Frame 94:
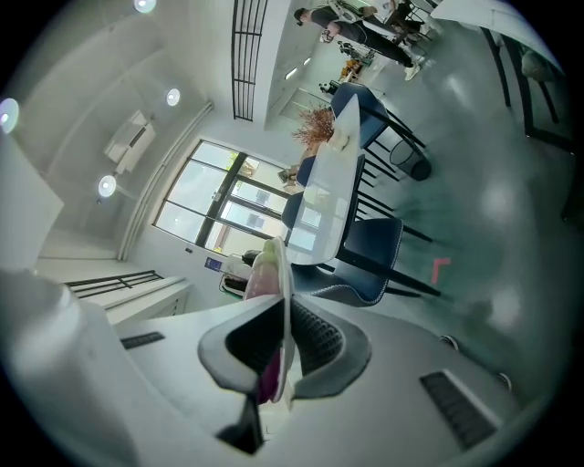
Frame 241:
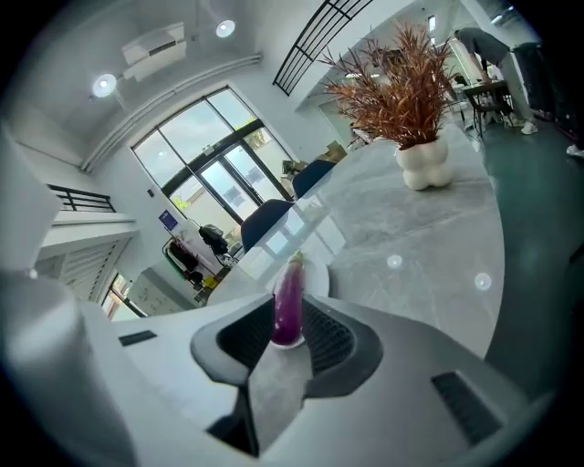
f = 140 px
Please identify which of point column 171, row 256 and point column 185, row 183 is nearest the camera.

Point column 171, row 256.

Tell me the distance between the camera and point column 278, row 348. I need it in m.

0.17 m.

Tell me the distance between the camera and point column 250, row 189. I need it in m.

3.86 m.

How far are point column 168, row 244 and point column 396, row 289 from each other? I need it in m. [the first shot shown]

5.18 m.

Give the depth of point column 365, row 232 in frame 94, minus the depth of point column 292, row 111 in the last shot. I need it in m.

-3.11 m.

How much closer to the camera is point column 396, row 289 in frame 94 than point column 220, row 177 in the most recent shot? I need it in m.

2.95 m.

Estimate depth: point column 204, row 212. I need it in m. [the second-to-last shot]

4.05 m.

